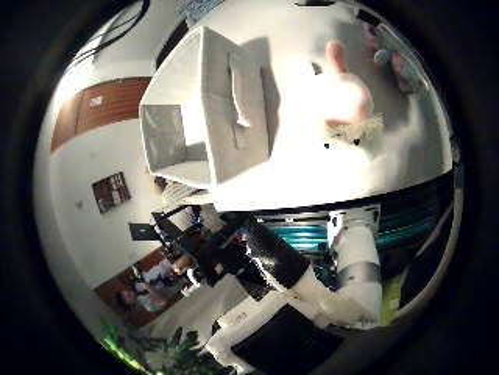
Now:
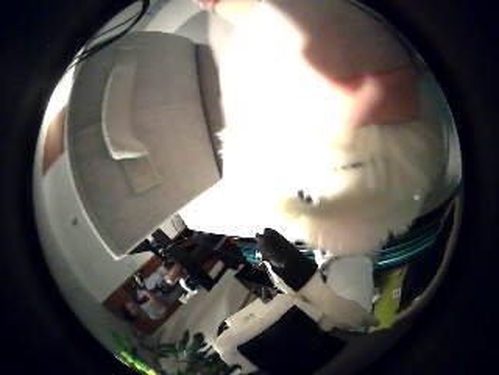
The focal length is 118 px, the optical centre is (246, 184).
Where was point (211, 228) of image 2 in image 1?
[244, 205]
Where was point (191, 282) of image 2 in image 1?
[198, 273]
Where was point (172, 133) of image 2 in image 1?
[254, 121]
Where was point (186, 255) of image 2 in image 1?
[197, 245]
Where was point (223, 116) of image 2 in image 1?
[278, 119]
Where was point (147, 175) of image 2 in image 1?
[243, 139]
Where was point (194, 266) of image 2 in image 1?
[204, 257]
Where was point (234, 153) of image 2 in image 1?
[282, 142]
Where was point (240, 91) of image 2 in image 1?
[291, 106]
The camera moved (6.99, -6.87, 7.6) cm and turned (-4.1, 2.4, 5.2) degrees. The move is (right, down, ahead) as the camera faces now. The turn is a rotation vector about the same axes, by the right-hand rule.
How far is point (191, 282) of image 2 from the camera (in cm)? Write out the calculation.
Same point in image 1: (198, 273)
Lens distortion: too large to triangulate
Depth by eye ≈ 58.0 cm
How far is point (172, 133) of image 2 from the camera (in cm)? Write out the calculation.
Same point in image 1: (254, 121)
Lens distortion: too large to triangulate
Depth by eye ≈ 10.1 cm
